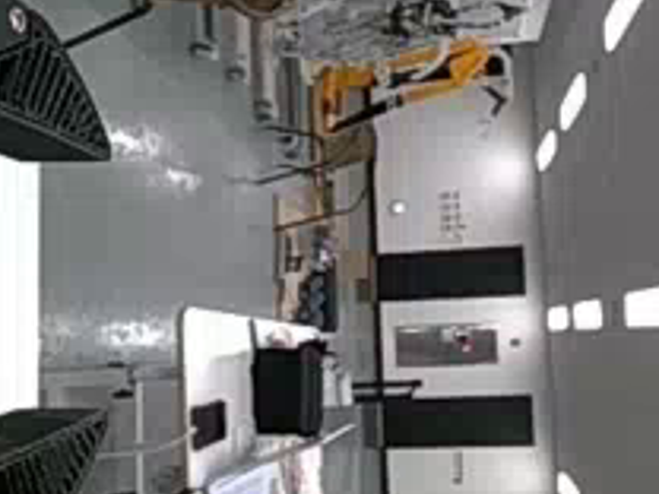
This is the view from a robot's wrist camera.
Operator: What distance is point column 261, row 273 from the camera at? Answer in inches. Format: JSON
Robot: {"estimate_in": 167.0}
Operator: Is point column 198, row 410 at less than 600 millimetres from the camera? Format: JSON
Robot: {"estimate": false}
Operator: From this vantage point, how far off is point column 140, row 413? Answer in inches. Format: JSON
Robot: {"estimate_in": 93.5}
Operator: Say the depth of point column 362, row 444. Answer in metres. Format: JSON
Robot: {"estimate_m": 8.259}
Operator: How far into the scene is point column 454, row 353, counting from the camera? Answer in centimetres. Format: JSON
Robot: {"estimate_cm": 804.9}
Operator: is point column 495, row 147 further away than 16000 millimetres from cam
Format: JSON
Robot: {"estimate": false}
